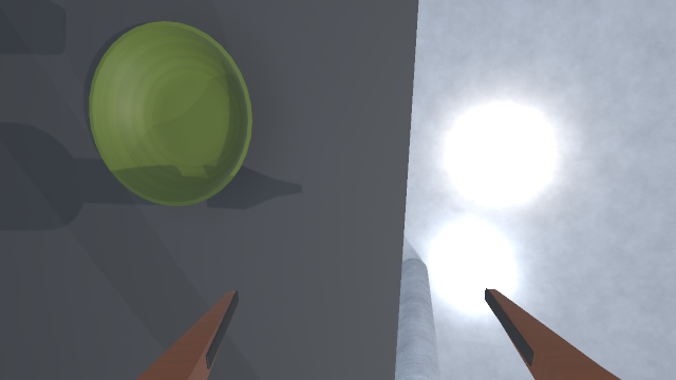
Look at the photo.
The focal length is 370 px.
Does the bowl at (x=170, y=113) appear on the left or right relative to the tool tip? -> Left.
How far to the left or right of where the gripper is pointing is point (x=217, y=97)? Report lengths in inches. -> Left by 4.1 in.
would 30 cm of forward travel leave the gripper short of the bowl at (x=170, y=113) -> No.
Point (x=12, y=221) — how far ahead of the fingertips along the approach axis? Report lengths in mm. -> 206 mm.
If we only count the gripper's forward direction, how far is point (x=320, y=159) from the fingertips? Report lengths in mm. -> 154 mm.
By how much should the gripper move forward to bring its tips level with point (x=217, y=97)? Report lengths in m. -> 0.173 m.
